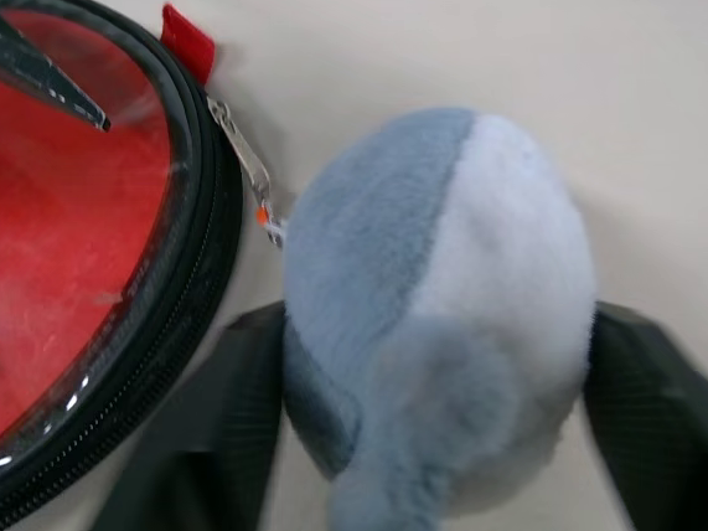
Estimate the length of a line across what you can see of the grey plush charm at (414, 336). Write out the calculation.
True size: about 5.1 cm
Endpoints: (284, 335), (589, 339)
Apparent size = sqrt((589 - 284)^2 + (339 - 335)^2) = 305 px
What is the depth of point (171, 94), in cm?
16.3
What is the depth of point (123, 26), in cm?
17.8
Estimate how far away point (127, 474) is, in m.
0.062
